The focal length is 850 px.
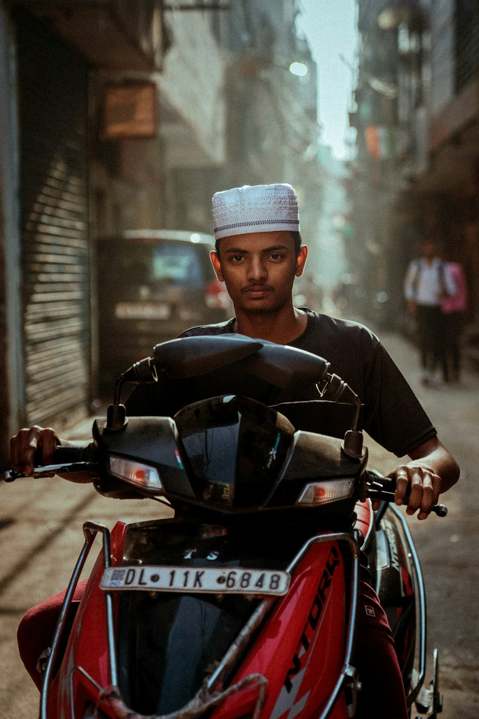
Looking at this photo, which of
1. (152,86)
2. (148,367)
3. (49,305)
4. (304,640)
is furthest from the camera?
(152,86)

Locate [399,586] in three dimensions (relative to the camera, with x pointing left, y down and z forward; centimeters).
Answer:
(-45, 64, 239)

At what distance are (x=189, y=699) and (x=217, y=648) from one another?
10 centimetres

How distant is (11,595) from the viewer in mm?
4112

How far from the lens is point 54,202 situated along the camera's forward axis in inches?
330

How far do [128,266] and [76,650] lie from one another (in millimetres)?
9197

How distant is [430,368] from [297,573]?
10.6 meters

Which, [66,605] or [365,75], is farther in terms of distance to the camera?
[365,75]

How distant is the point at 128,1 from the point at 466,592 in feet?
22.7

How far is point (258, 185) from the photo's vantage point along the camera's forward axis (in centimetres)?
218

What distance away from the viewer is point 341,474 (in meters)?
1.60

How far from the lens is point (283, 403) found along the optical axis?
2003 mm

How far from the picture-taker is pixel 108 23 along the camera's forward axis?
26.8ft

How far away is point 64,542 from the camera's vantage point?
4.90 m

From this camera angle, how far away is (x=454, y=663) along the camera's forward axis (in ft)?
11.2

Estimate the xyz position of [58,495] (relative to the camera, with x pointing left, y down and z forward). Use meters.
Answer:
(1.28, 0.96, 5.99)

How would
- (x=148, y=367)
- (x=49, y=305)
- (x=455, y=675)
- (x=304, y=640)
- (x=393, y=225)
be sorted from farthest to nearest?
(x=393, y=225) > (x=49, y=305) > (x=455, y=675) > (x=148, y=367) > (x=304, y=640)

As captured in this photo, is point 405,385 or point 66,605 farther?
point 405,385

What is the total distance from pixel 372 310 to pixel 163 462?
2756 cm

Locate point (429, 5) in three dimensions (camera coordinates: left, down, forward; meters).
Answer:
(-4.84, -9.00, 21.56)

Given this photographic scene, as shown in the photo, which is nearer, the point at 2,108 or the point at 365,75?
the point at 2,108

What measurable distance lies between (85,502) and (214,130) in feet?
52.8

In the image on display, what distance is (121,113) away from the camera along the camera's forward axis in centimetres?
1114
